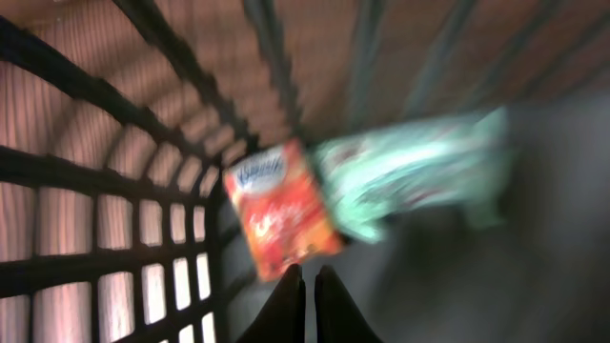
Suppose I mirror this picture across its horizontal axis. Would the mint-green packet at (405,167) then appear on the right or left?
Answer: right
If I want a cropped picture showing the red-orange packet at (270,181) without the mint-green packet at (405,167), should I cut from the right or left side?
Answer: right
